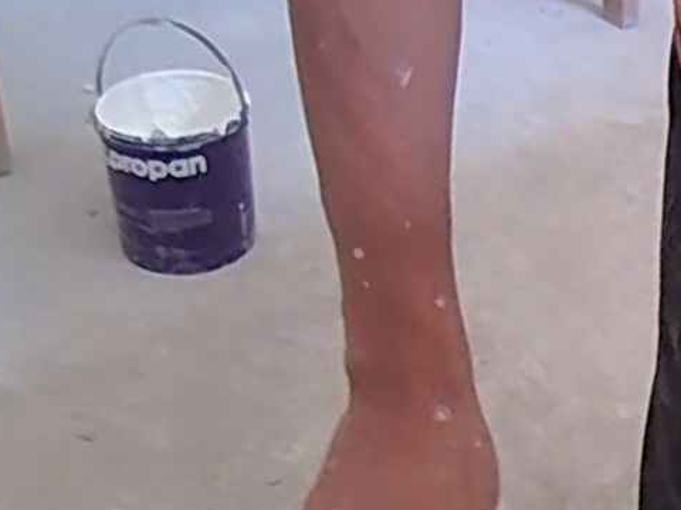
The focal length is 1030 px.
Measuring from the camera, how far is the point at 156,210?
4.163 feet

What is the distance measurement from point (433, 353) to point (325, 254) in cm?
109.4

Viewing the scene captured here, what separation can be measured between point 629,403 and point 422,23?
756mm

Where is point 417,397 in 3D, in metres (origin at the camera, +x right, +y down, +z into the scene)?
(0.030, 0.056, 0.398)

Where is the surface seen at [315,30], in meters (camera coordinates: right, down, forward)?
(-0.010, -0.087, 0.416)

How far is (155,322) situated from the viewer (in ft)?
4.095

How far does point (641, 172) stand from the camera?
1636mm

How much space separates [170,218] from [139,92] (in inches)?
6.29

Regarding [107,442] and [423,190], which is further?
[107,442]

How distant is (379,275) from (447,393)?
53 mm

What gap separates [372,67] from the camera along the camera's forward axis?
0.404 metres

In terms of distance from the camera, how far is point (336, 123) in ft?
1.373

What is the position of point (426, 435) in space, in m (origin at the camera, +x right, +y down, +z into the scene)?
(0.033, 0.070, 0.391)

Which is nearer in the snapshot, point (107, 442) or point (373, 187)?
point (373, 187)

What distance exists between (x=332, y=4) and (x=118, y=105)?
3.010 ft

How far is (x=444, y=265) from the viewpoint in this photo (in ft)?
1.349

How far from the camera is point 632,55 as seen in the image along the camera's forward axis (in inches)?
79.41

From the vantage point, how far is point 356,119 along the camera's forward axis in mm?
411

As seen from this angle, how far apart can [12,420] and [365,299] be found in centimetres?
77.4

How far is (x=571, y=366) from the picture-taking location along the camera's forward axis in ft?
3.748
